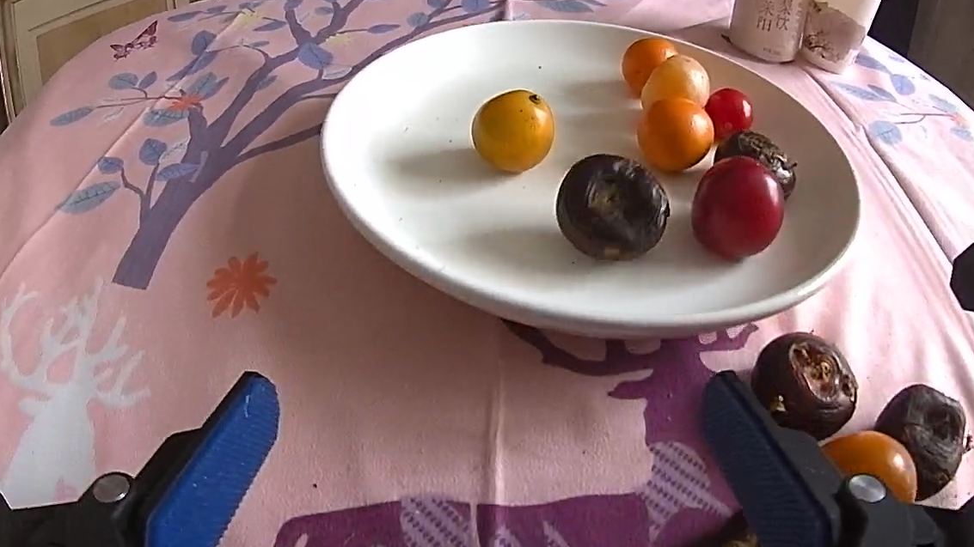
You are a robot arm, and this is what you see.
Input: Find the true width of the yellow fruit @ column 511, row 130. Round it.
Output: Approx. 0.04 m
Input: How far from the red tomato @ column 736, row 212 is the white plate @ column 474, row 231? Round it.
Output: Approx. 0.11 m
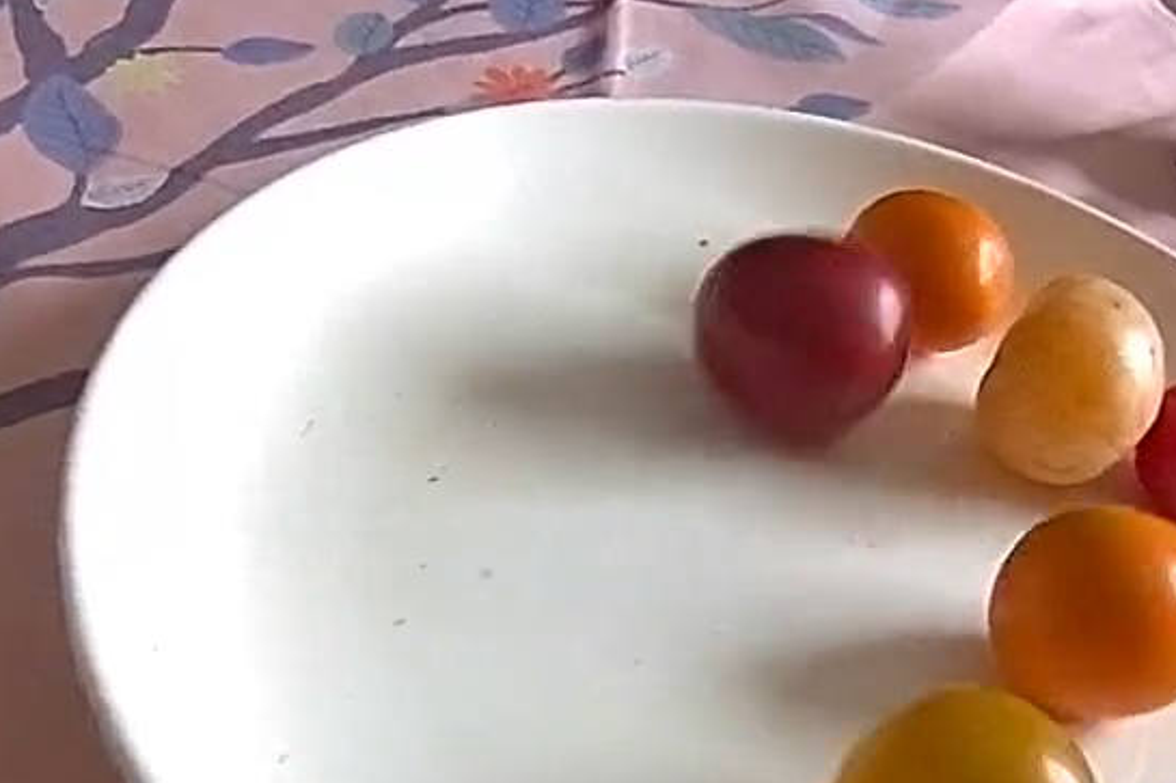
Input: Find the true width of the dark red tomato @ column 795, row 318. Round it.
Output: Approx. 0.04 m
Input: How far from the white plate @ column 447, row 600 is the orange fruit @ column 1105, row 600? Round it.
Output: Approx. 0.11 m
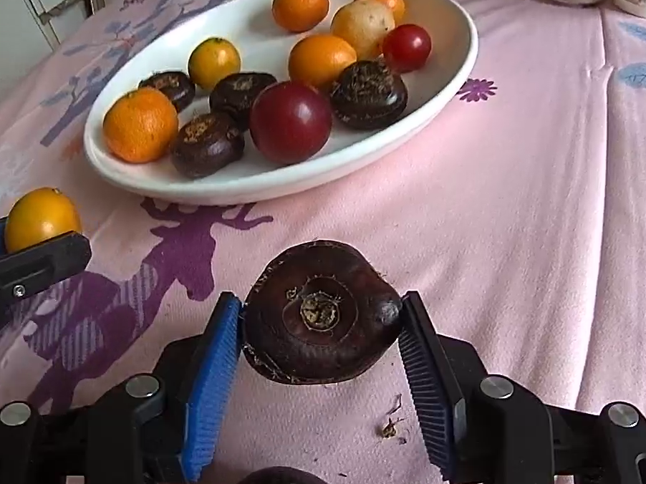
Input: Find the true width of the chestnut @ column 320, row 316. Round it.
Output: Approx. 0.04 m
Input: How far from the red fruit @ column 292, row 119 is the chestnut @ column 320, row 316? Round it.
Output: Approx. 0.12 m
